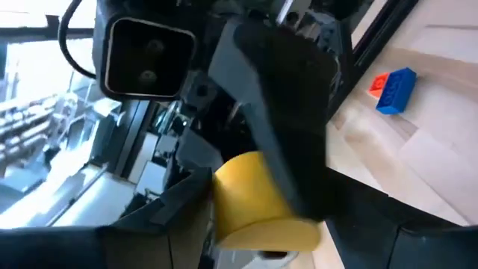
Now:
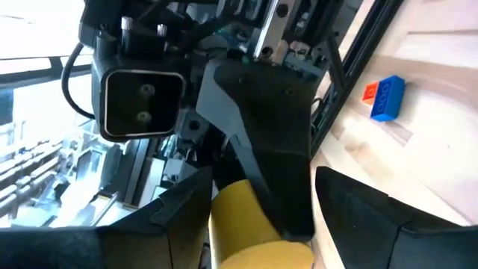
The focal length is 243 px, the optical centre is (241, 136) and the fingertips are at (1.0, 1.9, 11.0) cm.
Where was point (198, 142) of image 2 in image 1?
[203, 110]
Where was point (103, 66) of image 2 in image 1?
[109, 11]
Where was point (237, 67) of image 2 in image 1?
[260, 29]
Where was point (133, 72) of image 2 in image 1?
[141, 23]
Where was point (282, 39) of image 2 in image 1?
[309, 7]
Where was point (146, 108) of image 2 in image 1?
[152, 67]
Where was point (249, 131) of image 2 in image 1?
[267, 101]
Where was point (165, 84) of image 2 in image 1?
[175, 43]
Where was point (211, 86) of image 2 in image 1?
[229, 47]
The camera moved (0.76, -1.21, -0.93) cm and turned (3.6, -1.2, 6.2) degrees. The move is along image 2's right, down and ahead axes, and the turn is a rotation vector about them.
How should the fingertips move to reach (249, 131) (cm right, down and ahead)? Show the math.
In image 1: (267, 101)
Lens distortion: small
With the camera's turn undone = (267, 101) rotated by (-3.6, 1.2, -6.2) degrees = (269, 114)
Disparity in x = 269 - 249 = 20 px
Pixels from centre = 269 - 241 = 28 px
Depth = (focal length · move right - pixels from centre · move ahead) / disparity = (243 · 0.76 - 28 · (-0.93)) / 20 = (184.68 - (-26.04)) / 20 = 210.72 / 20 = 10.5 cm
Right of the camera = (x - centre x) · depth / focal length = (249 - 241) · 10.5 / 243 = 0.3 cm
Down from the camera = (y - centre y) · depth / focal length = (131 - 136) · 10.5 / 243 = -0.2 cm
From the fingertips = (right, down, depth) - fingertips = (0.3, -0.2, 10.5) - (1.0, 1.9, 11.0) = (-0.7, -2.1, -0.5) cm
Would the fingertips close on that exact spot? no
